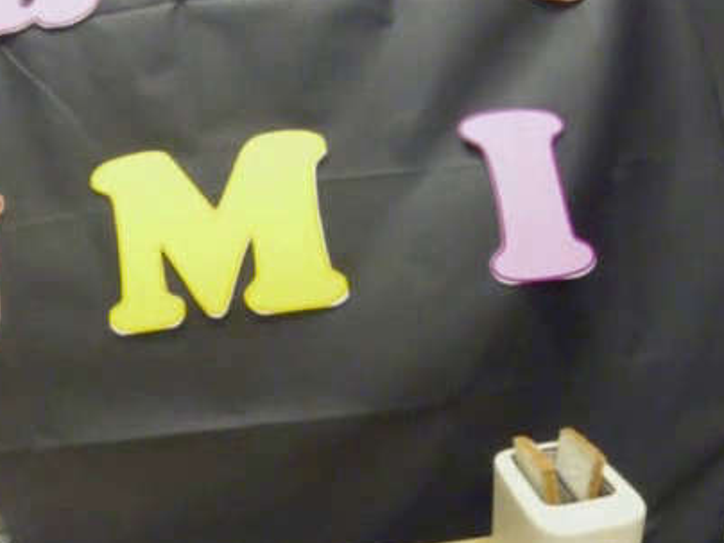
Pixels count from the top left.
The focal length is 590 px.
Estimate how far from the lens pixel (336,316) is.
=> Pixel (336,316) sits about 81.5cm away.
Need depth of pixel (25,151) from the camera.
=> Close to 77.0cm.
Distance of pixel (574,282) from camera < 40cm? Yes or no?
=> No.
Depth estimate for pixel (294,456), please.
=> Depth: 78.4cm.
